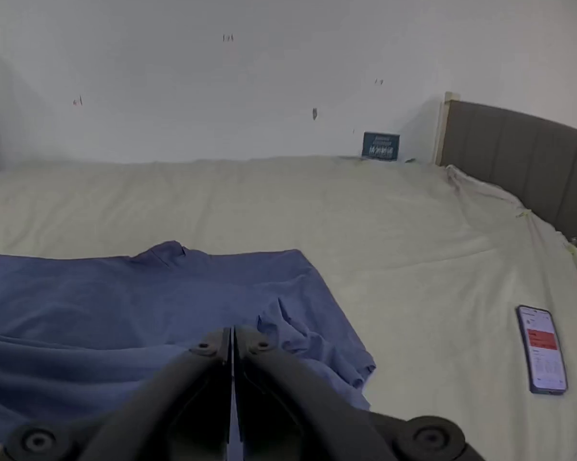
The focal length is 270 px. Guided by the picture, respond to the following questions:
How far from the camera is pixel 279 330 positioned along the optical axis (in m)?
0.292

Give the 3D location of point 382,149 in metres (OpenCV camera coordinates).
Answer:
(0.419, -0.342, 1.128)

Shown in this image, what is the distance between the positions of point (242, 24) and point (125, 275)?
37.30 inches

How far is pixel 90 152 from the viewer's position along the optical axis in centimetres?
90.9

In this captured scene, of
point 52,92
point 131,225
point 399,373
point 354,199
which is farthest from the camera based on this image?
point 52,92

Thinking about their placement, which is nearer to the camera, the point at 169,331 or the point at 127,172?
the point at 169,331

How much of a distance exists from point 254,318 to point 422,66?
1225mm

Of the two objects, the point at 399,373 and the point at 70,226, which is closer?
the point at 399,373

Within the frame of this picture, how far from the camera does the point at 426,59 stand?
0.964m

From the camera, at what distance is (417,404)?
0.747 ft

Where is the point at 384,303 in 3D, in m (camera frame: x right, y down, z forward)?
(0.132, 0.099, 0.354)

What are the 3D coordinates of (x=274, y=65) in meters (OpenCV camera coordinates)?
(-0.033, -0.612, 0.898)

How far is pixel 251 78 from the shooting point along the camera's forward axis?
908 millimetres

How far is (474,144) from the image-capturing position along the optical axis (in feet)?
2.790

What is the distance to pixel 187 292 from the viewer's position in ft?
1.065

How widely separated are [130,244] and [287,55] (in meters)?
0.875

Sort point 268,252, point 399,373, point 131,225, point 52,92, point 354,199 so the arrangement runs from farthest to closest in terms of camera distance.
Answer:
point 52,92 > point 354,199 > point 131,225 > point 268,252 > point 399,373

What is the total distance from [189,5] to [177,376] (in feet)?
3.706

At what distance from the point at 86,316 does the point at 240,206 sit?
387 millimetres

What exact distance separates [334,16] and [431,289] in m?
1.007

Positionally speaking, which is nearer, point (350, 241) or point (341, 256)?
point (341, 256)

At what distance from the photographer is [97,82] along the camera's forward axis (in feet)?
2.579

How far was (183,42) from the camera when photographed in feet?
2.606
